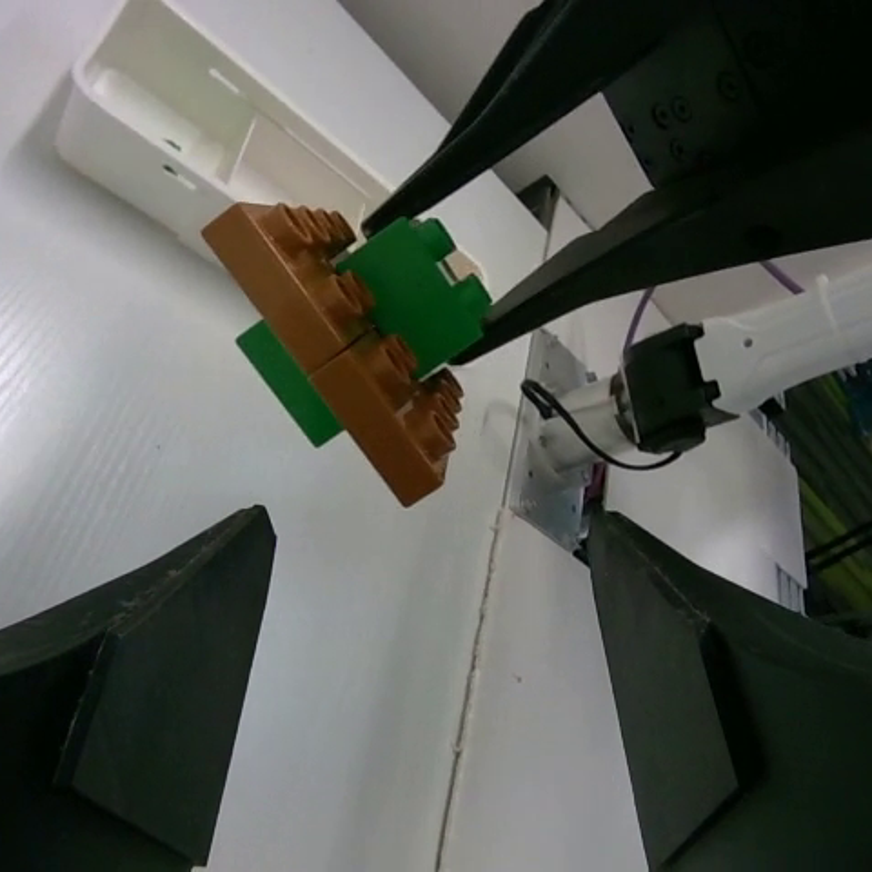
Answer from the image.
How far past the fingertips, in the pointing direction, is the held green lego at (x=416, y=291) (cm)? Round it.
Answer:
4 cm
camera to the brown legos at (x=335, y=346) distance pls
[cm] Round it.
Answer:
13 cm
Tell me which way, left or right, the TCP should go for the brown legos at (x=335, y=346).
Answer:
left
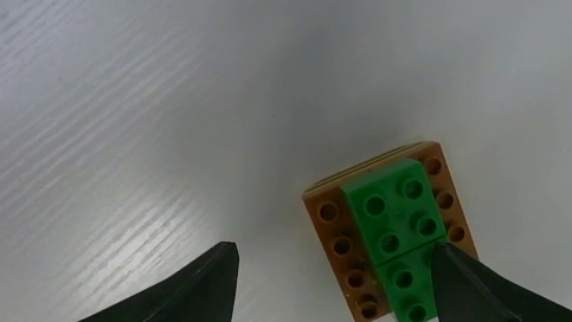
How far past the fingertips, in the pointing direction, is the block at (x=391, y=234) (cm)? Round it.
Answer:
2 cm
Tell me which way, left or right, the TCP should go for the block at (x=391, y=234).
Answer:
right
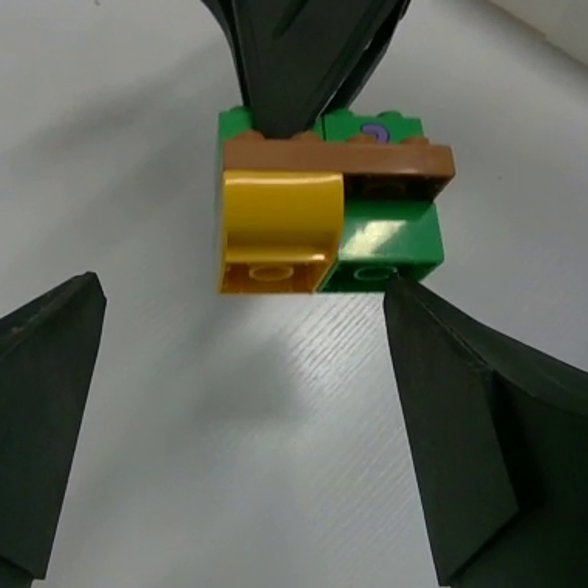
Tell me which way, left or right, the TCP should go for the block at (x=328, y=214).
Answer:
right
